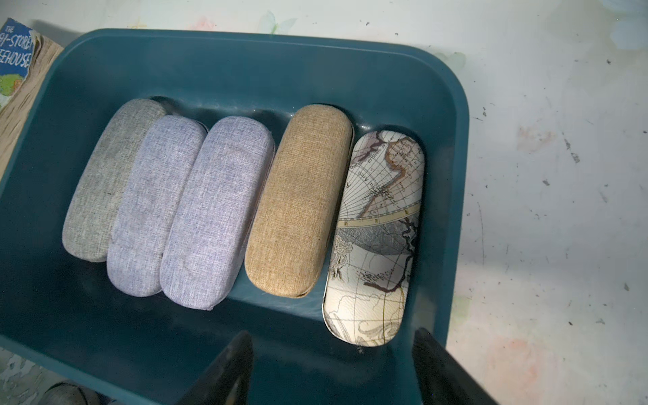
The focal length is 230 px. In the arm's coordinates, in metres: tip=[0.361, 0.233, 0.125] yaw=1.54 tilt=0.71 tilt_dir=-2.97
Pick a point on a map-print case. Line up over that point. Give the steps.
Map-print case: at (375, 238)
Spot straight below the gripper: (342, 306)
Error right in the picture ≈ 0.025 m
Error up in the picture ≈ 0.046 m
Picture right, in the arm's axes = (cos(yaw), sin(yaw)) = (cos(1.54), sin(1.54)) = (0.031, 1.000)
Picture up, in the arm's axes = (-sin(yaw), cos(yaw)) = (-1.000, 0.031)
Move = error right · picture right + error up · picture up = 0.025 · (0.031, 1.000) + 0.046 · (-1.000, 0.031) = (-0.045, 0.026) m
New position = tip + move = (0.361, 0.233) + (-0.045, 0.026) = (0.316, 0.259) m
Distance to move = √((-0.045)² + 0.026²) = 0.052 m
Lined up before the move (within 0.02 m)? 0.052 ≥ 0.02, so no
